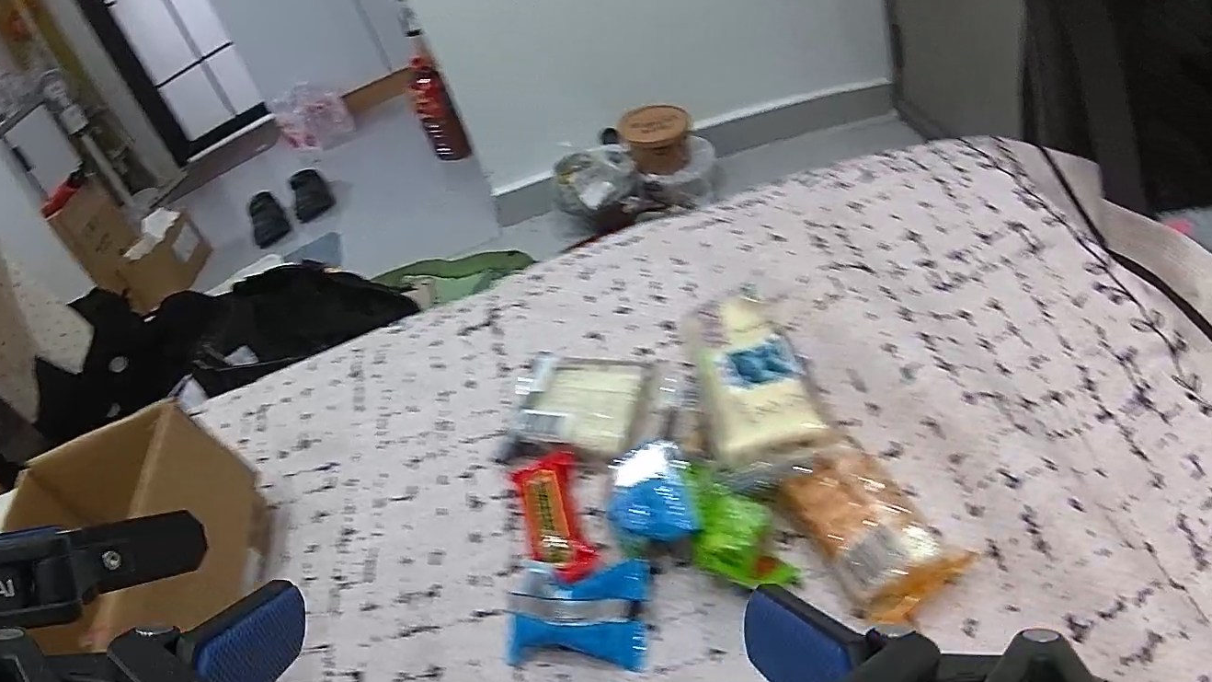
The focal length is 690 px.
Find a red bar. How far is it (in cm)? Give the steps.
Pixel: (548, 512)
Opposite edges: (523, 526), (578, 512)
Span in the image = √((578 - 523)² + (526 - 512)²) = 57 px
Real span ≈ 2.6 cm
Depth = focal length × real span / span in the image = 690 × 2.6 / 57 = 31.5 cm
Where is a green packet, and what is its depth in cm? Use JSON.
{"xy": [730, 535], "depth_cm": 24.8}
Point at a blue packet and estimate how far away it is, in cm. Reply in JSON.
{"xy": [578, 635], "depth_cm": 26.3}
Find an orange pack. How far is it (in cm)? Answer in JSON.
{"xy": [863, 535], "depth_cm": 23.3}
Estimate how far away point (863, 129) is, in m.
1.25
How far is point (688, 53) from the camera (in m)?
1.21
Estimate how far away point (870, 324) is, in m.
0.30
